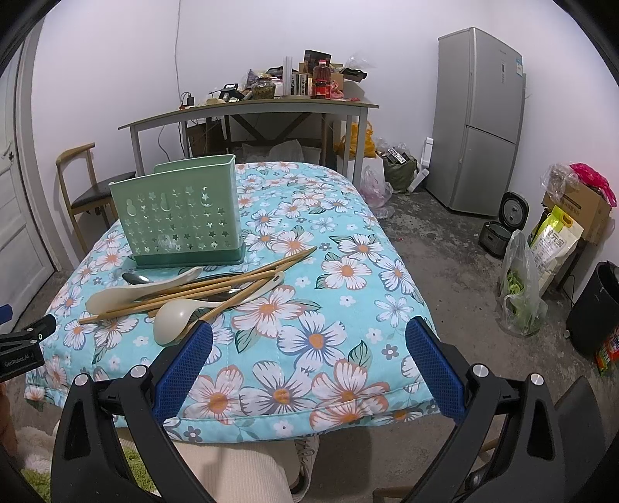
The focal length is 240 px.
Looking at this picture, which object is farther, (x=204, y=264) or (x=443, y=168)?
(x=443, y=168)

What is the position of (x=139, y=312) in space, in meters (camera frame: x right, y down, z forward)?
(-0.213, 0.073, 0.242)

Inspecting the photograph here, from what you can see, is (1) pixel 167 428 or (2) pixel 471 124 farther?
(2) pixel 471 124

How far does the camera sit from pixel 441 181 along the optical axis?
1822mm

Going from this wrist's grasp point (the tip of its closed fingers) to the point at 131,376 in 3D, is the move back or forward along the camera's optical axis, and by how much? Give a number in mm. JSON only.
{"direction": "back", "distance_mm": 75}

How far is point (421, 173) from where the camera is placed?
1938 mm

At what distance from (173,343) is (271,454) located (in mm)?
161

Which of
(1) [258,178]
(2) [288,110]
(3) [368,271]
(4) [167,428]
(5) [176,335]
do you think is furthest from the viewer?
(2) [288,110]

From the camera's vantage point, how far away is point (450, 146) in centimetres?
161.4

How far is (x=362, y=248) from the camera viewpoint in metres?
0.360

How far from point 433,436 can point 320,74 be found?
1758 millimetres

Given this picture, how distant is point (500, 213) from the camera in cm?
128.4

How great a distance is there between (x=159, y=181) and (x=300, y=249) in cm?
22.6

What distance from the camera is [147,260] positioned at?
31.1cm

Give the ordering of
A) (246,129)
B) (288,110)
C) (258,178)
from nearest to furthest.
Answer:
(258,178) < (288,110) < (246,129)

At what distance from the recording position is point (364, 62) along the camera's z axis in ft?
4.567

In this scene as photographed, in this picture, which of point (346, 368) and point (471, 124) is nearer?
point (346, 368)

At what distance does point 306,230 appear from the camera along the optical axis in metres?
0.403

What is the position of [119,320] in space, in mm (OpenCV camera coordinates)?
(-240, 83, 228)

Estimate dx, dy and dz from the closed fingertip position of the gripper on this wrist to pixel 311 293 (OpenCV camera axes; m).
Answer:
(0.004, 0.009, 0.155)

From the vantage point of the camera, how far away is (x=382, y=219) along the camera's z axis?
1.566 meters

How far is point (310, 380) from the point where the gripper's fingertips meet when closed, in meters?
0.110

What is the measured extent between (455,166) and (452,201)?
30.0 cm

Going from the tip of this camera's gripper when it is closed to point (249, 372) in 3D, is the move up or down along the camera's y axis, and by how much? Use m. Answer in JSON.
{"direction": "down", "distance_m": 0.075}

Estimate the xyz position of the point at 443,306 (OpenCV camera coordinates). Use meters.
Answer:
(0.617, 0.229, 0.932)

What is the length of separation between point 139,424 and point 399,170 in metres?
2.105

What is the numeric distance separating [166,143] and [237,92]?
3.771 ft
